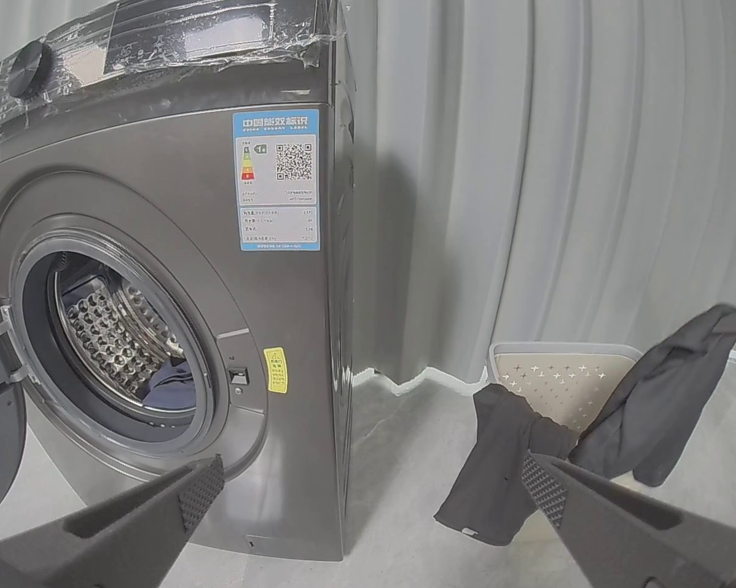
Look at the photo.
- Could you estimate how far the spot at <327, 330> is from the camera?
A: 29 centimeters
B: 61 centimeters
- A
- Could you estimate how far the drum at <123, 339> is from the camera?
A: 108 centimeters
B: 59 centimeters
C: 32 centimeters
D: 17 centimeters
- B
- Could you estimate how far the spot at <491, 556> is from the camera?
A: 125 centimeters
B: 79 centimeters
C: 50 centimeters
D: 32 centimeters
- C
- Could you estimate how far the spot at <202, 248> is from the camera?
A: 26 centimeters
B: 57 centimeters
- A
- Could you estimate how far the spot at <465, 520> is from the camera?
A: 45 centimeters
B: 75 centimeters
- A
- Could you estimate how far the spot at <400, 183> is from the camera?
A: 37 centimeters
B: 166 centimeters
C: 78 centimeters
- C
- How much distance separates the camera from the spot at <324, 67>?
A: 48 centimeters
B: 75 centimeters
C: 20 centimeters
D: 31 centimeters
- C
